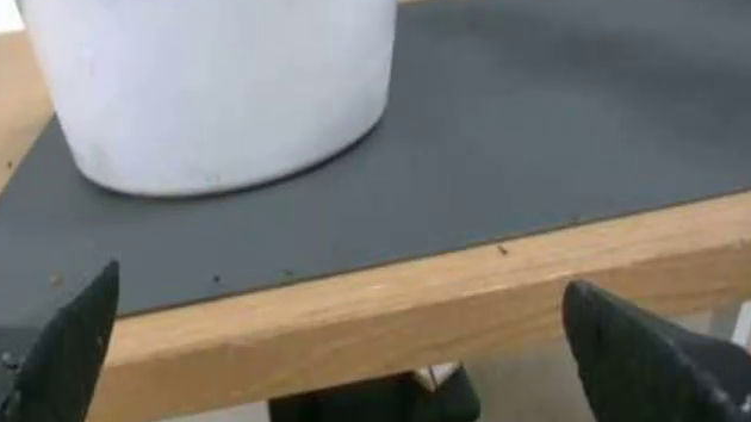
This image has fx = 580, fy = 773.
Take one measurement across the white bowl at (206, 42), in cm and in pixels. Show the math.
True size ≈ 17.5 cm
Edges: (39, 61), (393, 23)
Size in the image = √((393 - 39)² + (61 - 23)²) = 356 px
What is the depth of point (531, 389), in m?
1.32
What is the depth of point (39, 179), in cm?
33.0
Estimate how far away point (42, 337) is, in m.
0.10
